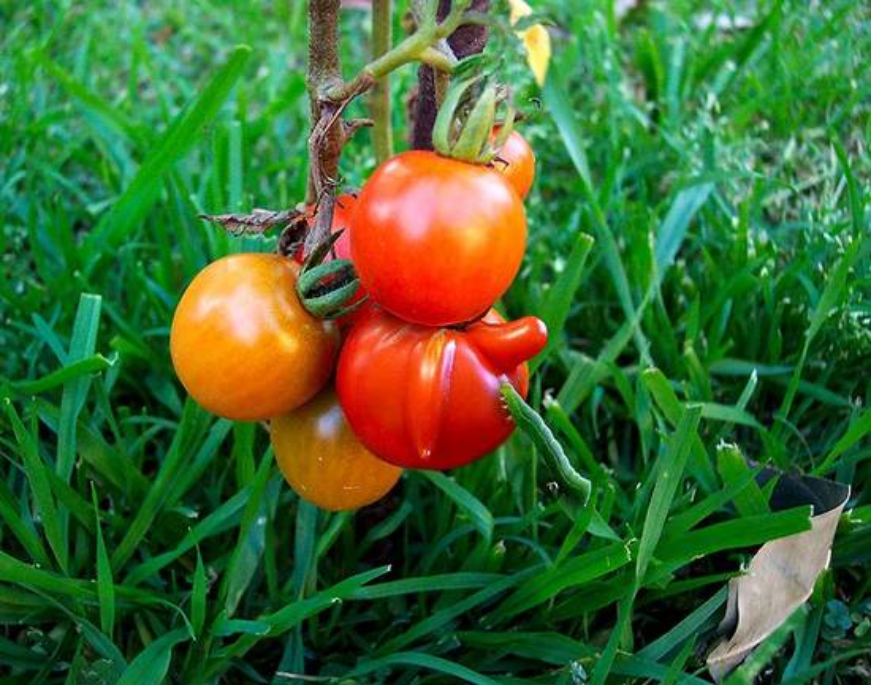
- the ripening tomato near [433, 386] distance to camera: 0.432 m.
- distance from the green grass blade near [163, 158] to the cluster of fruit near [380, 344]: 0.227 m.
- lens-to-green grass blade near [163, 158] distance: 0.627 m.
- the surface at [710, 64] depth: 0.855 m.
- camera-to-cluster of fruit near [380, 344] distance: 0.433 m.
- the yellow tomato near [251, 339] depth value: 0.438 m.
